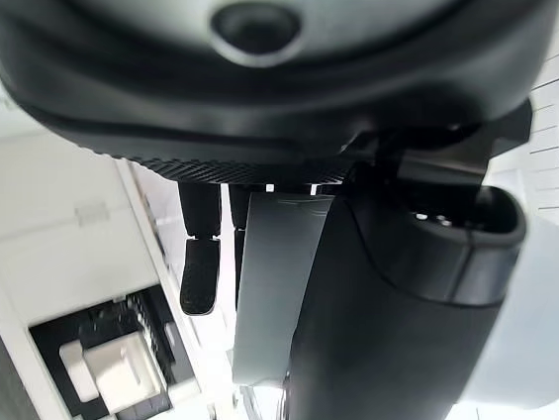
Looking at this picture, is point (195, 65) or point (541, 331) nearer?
point (195, 65)

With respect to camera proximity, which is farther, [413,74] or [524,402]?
[524,402]

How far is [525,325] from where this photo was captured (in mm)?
79

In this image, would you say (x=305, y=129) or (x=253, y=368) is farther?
(x=253, y=368)

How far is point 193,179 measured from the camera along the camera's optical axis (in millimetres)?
95

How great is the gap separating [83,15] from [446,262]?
0.252 feet

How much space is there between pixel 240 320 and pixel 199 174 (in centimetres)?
5.2

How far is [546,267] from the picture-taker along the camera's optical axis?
0.260 feet

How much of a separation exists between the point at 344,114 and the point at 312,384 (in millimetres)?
72

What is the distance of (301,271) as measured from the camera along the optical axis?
10.2 cm

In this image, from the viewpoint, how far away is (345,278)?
7.2 centimetres

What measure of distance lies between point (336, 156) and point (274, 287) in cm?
5.4

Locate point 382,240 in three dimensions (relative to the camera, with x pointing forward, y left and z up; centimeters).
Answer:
(6.5, -2.2, -0.7)

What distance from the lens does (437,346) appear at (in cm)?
6.7

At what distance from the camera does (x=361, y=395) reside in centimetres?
7.4

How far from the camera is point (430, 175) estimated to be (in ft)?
0.207

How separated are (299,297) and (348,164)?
0.050 meters

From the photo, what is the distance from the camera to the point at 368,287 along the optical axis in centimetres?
6.8

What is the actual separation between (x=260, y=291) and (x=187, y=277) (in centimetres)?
4.2

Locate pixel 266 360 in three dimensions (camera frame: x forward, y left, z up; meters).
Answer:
(0.101, 0.005, -0.052)

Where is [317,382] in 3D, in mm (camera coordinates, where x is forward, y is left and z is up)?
(81, -10, -48)
